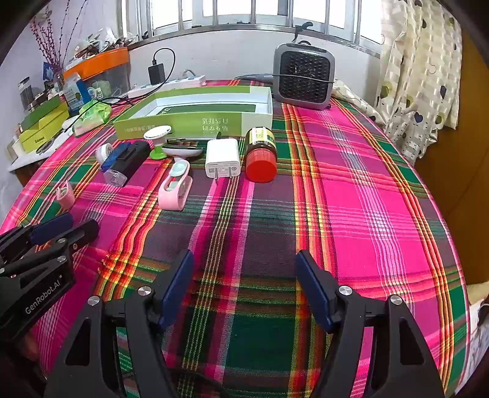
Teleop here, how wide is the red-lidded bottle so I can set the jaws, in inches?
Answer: 1.1
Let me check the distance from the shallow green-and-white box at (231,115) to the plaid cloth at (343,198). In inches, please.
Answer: 6.2
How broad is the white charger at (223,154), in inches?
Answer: 1.2
